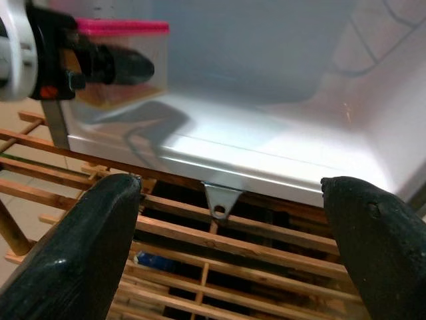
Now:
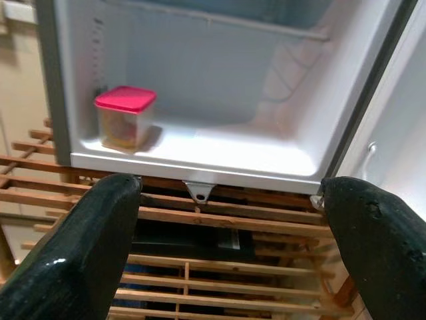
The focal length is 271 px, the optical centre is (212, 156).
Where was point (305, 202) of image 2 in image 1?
hidden
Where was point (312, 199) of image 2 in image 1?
hidden
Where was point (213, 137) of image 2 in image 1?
[252, 122]
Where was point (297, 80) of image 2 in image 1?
[387, 46]
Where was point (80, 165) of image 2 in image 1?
[81, 150]
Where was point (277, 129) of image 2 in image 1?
[343, 115]
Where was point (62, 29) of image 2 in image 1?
out of view
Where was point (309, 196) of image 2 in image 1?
hidden
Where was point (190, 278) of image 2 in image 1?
[206, 284]
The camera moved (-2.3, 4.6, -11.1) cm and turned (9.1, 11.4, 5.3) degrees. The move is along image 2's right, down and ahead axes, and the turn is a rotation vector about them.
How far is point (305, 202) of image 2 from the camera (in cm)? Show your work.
Match in image 1: hidden, so can't triangulate
Depth ≈ 43.2 cm
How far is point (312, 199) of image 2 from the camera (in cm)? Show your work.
Match in image 1: hidden, so can't triangulate
Depth ≈ 42.0 cm
